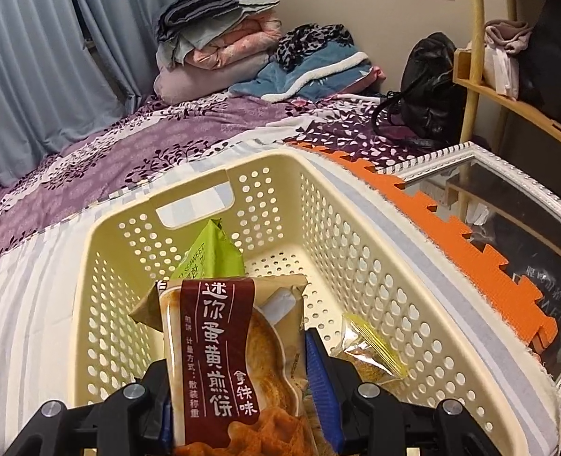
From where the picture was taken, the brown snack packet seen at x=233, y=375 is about 7.7cm away.
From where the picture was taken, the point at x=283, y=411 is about 7.6cm away.
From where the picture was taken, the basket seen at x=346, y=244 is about 19.1cm away.
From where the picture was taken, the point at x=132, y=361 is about 17.8cm away.
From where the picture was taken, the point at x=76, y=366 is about 11.5cm away.
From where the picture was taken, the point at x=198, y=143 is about 82.9cm away.
